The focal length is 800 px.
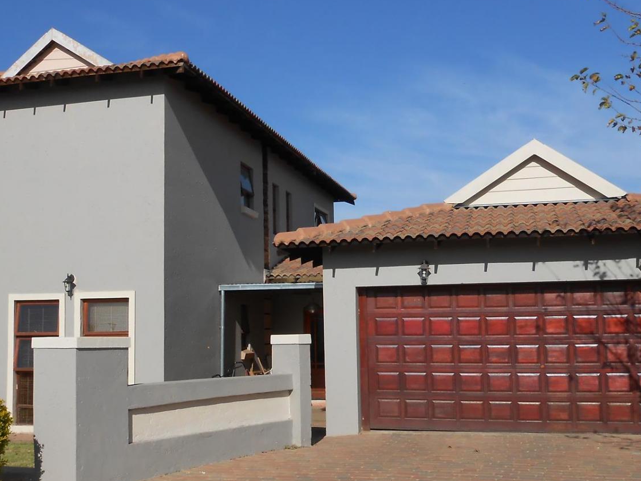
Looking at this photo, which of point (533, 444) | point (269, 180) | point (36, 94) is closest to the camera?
point (533, 444)

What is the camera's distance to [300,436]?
1152 centimetres

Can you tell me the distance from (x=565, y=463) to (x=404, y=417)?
3.32 metres

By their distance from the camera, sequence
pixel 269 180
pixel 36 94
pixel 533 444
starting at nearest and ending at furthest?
pixel 533 444 < pixel 36 94 < pixel 269 180

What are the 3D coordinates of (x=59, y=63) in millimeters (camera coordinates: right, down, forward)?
(-4754, -3217, 14265)

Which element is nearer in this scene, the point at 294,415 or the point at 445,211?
the point at 294,415

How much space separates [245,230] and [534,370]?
670cm

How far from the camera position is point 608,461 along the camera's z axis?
1006 centimetres

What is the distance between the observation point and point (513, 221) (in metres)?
12.7

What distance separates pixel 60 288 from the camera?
13.1m

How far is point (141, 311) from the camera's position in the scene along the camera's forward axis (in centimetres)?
1265

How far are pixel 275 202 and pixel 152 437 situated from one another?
10354 millimetres

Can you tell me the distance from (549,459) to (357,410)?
3410mm

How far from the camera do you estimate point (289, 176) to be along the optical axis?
20005 millimetres

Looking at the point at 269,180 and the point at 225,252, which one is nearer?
the point at 225,252

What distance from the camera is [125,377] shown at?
334 inches

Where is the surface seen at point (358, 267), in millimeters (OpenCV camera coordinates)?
(601, 429, 12948)

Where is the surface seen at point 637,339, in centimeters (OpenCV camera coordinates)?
(469, 147, 1227)

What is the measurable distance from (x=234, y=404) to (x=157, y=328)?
2639 millimetres

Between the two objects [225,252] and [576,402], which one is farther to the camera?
[225,252]

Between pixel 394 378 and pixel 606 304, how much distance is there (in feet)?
11.1

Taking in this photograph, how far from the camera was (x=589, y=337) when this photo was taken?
12398 millimetres

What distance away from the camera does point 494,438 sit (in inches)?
472
